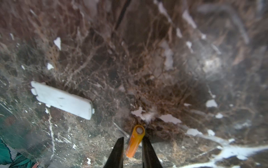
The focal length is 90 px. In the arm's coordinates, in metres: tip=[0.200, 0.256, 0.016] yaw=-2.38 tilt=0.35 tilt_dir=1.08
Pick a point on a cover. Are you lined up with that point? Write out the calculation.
Cover: at (62, 100)
Where the gripper would land: (131, 141)
Offset right in the picture ~ -0.070 m
Offset up in the picture ~ 0.032 m
Picture right, in the arm's axes = (cos(yaw), sin(yaw)) = (cos(-2.38), sin(-2.38)) = (-0.724, -0.690)
Picture up, in the arm's axes = (-sin(yaw), cos(yaw)) = (0.690, -0.724)
Move = offset right * picture right + offset up * picture up = -0.070 * (-0.724, -0.690) + 0.032 * (0.690, -0.724) = (0.073, 0.025) m
Target = tip + move = (0.200, 0.256) + (0.073, 0.025) = (0.273, 0.281) m
Length of the move = sqrt(0.073**2 + 0.025**2) = 0.077 m
Lined up (within 0.02 m)? 0.077 >= 0.02, so no
